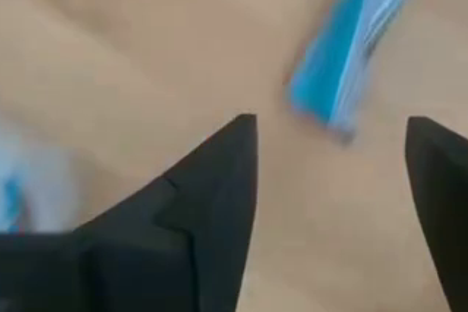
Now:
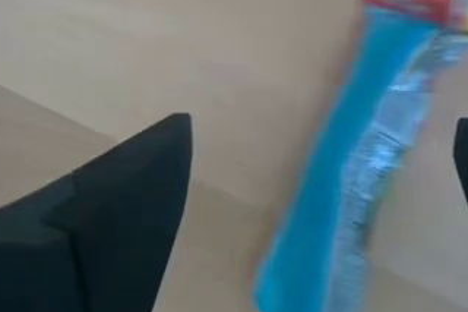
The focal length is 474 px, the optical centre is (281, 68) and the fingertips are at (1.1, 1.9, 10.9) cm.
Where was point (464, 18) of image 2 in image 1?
out of view
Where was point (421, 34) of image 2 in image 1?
out of view
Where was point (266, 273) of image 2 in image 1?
[302, 72]
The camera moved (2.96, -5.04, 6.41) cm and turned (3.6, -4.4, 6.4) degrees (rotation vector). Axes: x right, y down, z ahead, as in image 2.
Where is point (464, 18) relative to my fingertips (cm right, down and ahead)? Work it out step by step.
Match in image 1: out of view, so can't triangulate
Depth by eye: about 14.3 cm
Right of the camera = (x - centre x) * depth / focal length = (464 - 281) * 14.3 / 474 = 5.5 cm
Down from the camera = (y - centre y) * depth / focal length = (18 - 68) * 14.3 / 474 = -1.5 cm
From the fingertips = (right, down, depth) - fingertips = (5.5, -1.5, 14.3) - (1.1, 1.9, 10.9) = (4.4, -3.4, 3.4) cm
Would the fingertips close on that exact spot? no
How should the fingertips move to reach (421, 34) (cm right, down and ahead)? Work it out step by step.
Match in image 1: out of view, so can't triangulate
Depth by eye: about 14.2 cm
Right of the camera = (x - centre x) * depth / focal length = (421 - 281) * 14.2 / 474 = 4.2 cm
Down from the camera = (y - centre y) * depth / focal length = (34 - 68) * 14.2 / 474 = -1.0 cm
From the fingertips = (right, down, depth) - fingertips = (4.2, -1.0, 14.2) - (1.1, 1.9, 10.9) = (3.1, -2.9, 3.3) cm
Would the fingertips close on that exact spot? no
